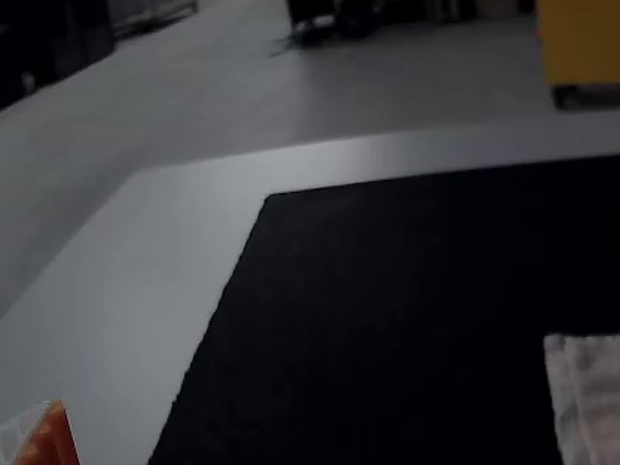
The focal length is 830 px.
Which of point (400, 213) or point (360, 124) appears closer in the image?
point (400, 213)

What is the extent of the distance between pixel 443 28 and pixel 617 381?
639.9 centimetres

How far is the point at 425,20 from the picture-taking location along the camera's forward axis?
6.73 metres

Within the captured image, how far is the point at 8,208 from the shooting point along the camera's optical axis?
403.1cm

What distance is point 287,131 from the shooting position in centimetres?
425.1

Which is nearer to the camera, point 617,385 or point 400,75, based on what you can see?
point 617,385

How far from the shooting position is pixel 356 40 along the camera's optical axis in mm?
6619

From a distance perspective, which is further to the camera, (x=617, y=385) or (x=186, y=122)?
(x=186, y=122)

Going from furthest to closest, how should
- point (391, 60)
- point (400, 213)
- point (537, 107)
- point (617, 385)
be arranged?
point (391, 60) → point (537, 107) → point (400, 213) → point (617, 385)

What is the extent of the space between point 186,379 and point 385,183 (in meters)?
0.41

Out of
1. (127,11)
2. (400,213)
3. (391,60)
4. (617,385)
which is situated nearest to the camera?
(617,385)

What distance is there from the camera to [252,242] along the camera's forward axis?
81.3 centimetres

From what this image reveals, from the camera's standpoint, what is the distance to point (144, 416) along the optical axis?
0.54m

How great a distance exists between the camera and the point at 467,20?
263.60 inches

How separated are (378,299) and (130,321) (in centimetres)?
21.8

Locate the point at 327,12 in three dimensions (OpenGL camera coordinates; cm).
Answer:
(12.1, 186.6, -670.6)

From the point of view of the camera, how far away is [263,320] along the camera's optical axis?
64.8cm

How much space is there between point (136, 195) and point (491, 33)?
552.0 centimetres

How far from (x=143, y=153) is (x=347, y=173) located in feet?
11.82

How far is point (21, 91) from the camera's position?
671.6 centimetres

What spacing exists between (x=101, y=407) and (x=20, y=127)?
612.1 centimetres

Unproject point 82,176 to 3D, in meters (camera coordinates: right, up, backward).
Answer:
(-1.252, 0.322, -4.301)

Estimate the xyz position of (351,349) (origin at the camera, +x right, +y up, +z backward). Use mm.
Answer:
(29, -83, -577)
